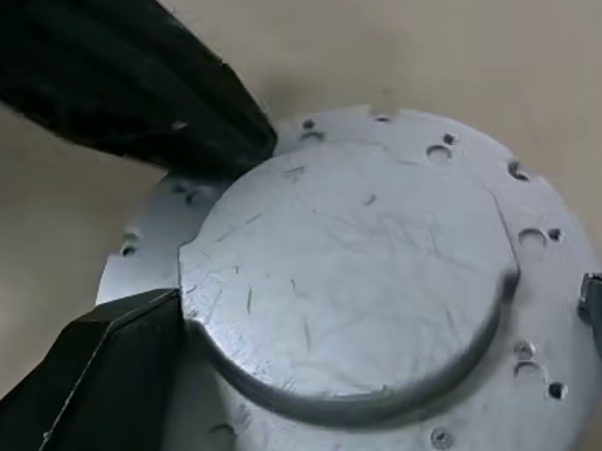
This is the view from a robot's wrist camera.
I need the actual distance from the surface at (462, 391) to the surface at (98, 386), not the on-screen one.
about 52 millimetres
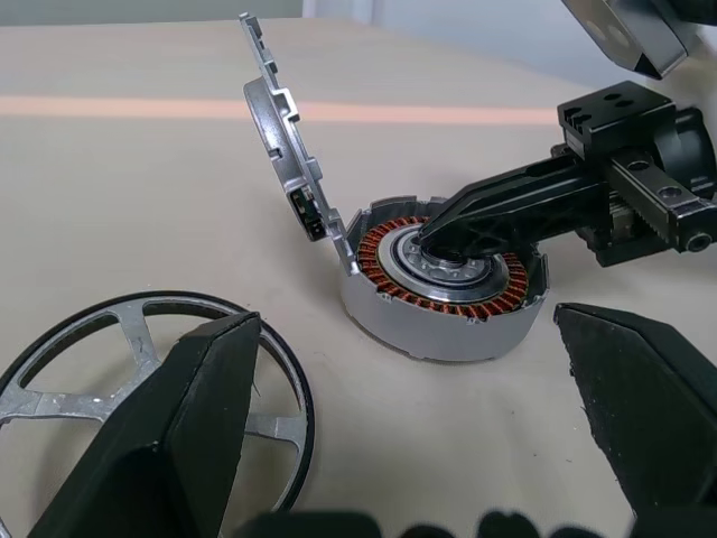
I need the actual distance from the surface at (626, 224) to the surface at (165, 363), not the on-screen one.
about 160 millimetres
